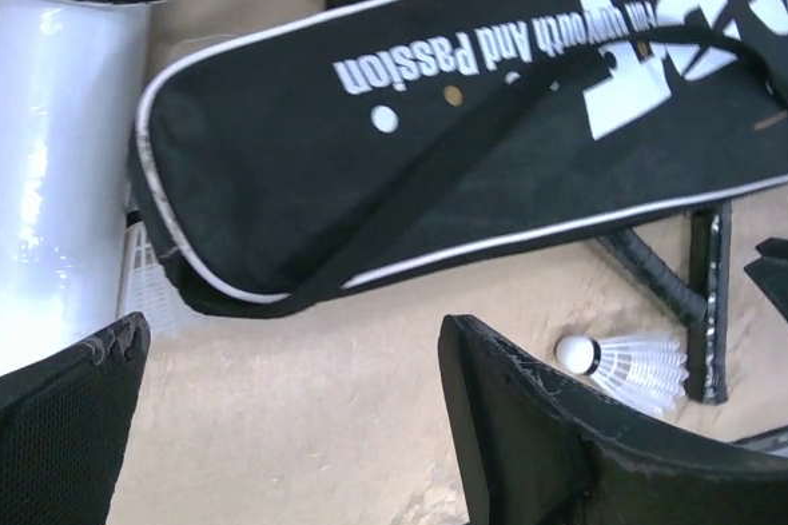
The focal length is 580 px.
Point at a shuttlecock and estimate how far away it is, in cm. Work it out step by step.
Location: (632, 364)
Opposite edges: (575, 335), (682, 389)
Size in the image = sqrt((682 - 575)^2 + (389 - 335)^2) = 120 px
Real size: about 8.0 cm
Distance = focal length * real size / size in the image = 580 * 8.0 / 120 = 38.7 cm
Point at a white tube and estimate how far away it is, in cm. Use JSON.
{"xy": [62, 50], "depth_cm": 21.4}
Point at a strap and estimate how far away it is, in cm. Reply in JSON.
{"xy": [454, 154], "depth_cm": 24.2}
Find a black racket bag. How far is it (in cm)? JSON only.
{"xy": [628, 74], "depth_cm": 31.0}
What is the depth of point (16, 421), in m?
0.08
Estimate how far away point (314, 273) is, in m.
0.21
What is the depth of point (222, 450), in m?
0.32
